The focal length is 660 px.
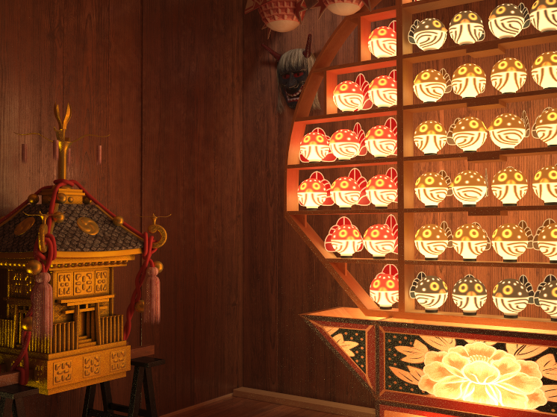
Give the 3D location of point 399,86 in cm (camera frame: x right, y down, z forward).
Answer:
(52, -52, 280)

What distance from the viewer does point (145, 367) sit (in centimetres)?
278

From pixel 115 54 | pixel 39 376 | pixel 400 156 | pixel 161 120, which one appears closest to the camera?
pixel 39 376

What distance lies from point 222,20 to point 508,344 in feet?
8.48

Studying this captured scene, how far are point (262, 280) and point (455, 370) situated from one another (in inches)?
67.5

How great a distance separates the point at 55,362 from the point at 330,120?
1560 millimetres

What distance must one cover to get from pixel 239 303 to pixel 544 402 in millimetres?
2143

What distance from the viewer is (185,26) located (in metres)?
3.75

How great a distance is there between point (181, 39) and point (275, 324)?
1.73m

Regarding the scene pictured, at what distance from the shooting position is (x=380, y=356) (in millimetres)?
2689

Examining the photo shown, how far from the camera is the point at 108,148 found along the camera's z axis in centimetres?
331

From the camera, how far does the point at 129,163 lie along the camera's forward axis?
341 centimetres

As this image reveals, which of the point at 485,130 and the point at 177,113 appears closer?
the point at 485,130

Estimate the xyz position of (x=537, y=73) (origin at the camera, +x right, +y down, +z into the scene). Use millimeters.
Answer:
(987, -516, 2454)

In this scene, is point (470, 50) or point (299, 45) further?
point (299, 45)

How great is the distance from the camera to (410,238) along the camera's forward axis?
2.82 metres

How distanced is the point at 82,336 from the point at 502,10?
2.08 meters

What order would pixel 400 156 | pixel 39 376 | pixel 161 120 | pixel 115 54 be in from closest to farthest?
1. pixel 39 376
2. pixel 400 156
3. pixel 115 54
4. pixel 161 120

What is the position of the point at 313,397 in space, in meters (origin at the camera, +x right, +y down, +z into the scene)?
(0.20, 1.09, 3.78)

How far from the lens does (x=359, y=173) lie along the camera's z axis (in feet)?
9.99

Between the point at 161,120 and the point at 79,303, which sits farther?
the point at 161,120

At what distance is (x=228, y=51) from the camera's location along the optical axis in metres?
4.04

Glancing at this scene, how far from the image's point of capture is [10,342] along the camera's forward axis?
2616 millimetres
